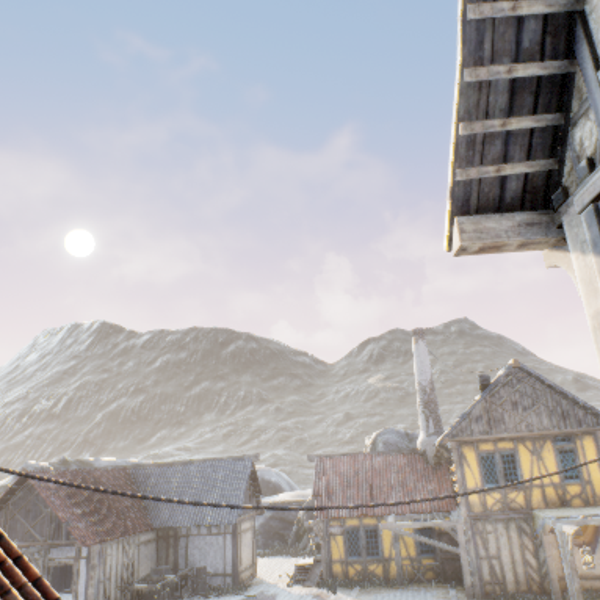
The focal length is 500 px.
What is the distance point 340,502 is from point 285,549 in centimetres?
1139

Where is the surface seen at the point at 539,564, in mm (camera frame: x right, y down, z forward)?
(9239, 10198, 19087)

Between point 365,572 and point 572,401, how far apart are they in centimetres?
1198

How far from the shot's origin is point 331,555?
77.3 feet

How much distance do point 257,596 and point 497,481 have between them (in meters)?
11.6

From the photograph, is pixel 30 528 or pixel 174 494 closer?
pixel 30 528

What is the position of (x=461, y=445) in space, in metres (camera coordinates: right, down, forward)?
(6.80, 6.13, 20.91)

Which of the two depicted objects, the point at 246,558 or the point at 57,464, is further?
the point at 57,464

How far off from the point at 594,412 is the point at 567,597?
6.89 m

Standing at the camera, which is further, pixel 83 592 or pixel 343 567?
pixel 343 567

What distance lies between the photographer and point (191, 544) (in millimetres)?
24799

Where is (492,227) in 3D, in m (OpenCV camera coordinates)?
(1.56, -0.58, 4.04)

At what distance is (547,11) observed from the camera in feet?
11.6

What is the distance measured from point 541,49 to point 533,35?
0.38 ft

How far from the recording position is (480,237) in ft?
13.2

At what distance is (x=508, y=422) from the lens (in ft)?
67.4

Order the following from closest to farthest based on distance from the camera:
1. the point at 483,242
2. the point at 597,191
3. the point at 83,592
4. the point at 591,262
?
the point at 597,191 < the point at 591,262 < the point at 483,242 < the point at 83,592

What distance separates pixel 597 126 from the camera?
3.39 metres

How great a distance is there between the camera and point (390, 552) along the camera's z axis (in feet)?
75.6

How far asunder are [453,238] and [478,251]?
9.1 inches

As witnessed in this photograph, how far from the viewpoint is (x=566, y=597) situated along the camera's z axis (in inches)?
721

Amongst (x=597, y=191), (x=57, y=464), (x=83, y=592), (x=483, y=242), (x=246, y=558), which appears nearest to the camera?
(x=597, y=191)

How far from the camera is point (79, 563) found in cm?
2033
